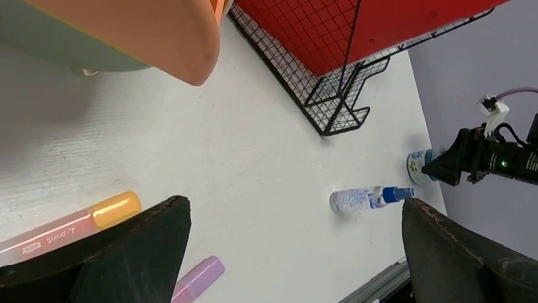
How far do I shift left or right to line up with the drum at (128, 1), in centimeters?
8 left
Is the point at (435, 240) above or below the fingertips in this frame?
below
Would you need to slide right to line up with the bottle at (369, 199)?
yes
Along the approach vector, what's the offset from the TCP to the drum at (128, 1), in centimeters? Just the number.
8
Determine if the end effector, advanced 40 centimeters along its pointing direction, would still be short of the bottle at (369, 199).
no
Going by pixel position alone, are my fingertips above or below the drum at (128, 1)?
below
